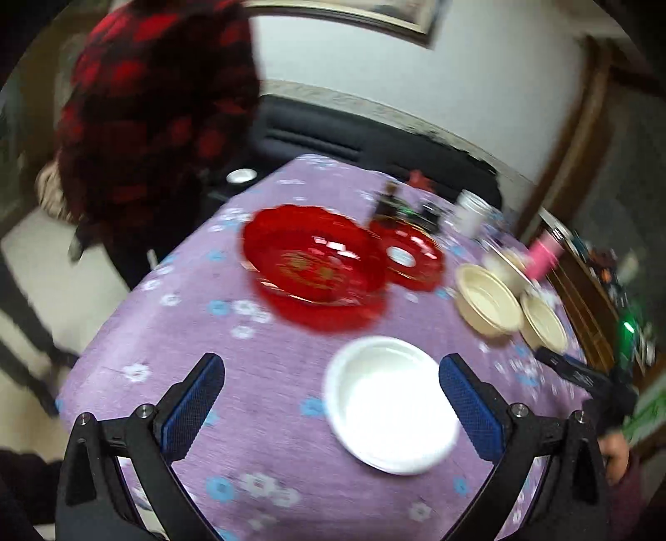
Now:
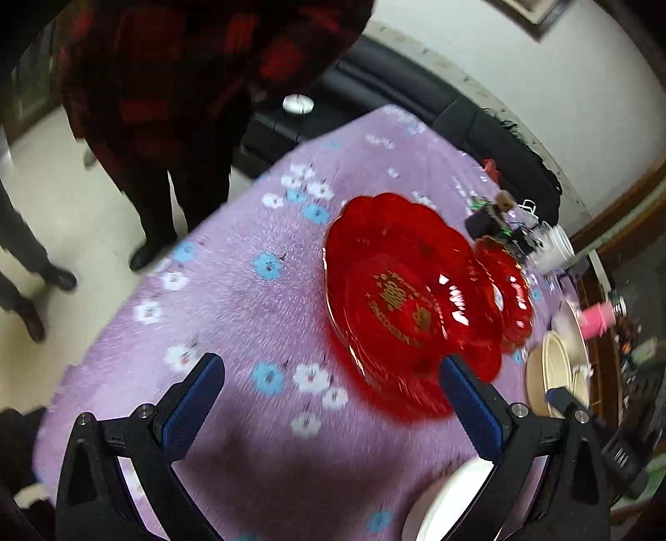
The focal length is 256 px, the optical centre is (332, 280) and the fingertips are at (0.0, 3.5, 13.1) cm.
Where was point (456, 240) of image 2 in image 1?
[340, 220]
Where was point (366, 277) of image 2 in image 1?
[275, 256]
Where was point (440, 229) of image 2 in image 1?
[325, 216]
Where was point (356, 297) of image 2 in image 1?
[267, 266]
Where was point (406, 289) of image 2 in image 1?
[308, 258]
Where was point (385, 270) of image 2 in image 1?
[289, 250]
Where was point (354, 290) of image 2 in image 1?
[266, 262]
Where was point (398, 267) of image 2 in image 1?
[299, 247]
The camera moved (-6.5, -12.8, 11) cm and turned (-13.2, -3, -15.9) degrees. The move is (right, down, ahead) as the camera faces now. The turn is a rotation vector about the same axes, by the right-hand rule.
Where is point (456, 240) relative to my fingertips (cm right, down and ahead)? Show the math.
Match in image 1: (340, 220)
Lens distortion: small
With the camera's turn undone = (340, 220) rotated by (13.2, 3, 15.9) degrees = (381, 160)
Disparity in y = 160 − 240 = -80 px
Pixels from centre = 160 − 280 = -120 px
Depth = (focal length × move down − pixels from centre × move ahead) ÷ disparity = (256 × (-12.8) − (-120) × 11) ÷ (-80) = (-3276.8 − (-1320)) ÷ (-80) = -1956.8 ÷ (-80) = 24.5 cm
Right of the camera ≈ 13.0 cm
Down from the camera ≈ -4.2 cm
From the fingertips = (right, down, depth) − fingertips = (13.0, -4.2, 24.5) − (0.0, 3.5, 13.1) = (13.0, -7.7, 11.4) cm
Is that point where the fingertips would close? no
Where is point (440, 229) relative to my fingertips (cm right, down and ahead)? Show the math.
Match in image 1: (325, 216)
Lens distortion: small
With the camera's turn undone = (325, 216) rotated by (13.2, 3, 15.9) degrees = (366, 151)
Disparity in y = 151 − 229 = -78 px
Pixels from centre = 151 − 280 = -129 px
Depth = (focal length × move down − pixels from centre × move ahead) ÷ disparity = (256 × (-12.8) − (-129) × 11) ÷ (-78) = (-3276.8 − (-1419)) ÷ (-78) = -1857.8 ÷ (-78) = 23.8 cm
Right of the camera ≈ 10.9 cm
Down from the camera ≈ -5.1 cm
From the fingertips = (right, down, depth) − fingertips = (10.9, -5.1, 23.8) − (0.0, 3.5, 13.1) = (10.9, -8.6, 10.7) cm
Is that point where the fingertips would close? no
